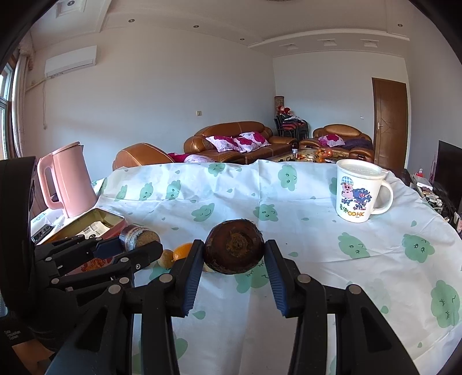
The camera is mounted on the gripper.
Input: If the dark brown round fruit seen at (234, 245) is ranked as more distant from the camera than the white mug, is that ranking correct or wrong?
Output: wrong
Input: In image pixel coordinates, with x growing rightward, does the orange fruit seen at (182, 251) have a smaller x value than the white mug?
Output: yes
Input: If the camera may only move in a straight line, which of the dark brown round fruit seen at (234, 245) or the white mug is the longer trip to bump?
Output: the white mug
Input: Hit the white mug from its right side, as seen in the image: would it move toward the picture's middle?
Output: yes
Input: With scissors working down from the picture's top, which of the orange fruit seen at (182, 251) or the white mug do they reach first?
Output: the white mug
Input: If you convert top-origin pixel y to y-up coordinates using y' = height - y, which has the larger y', the orange fruit seen at (182, 251) or the white mug?
Output: the white mug
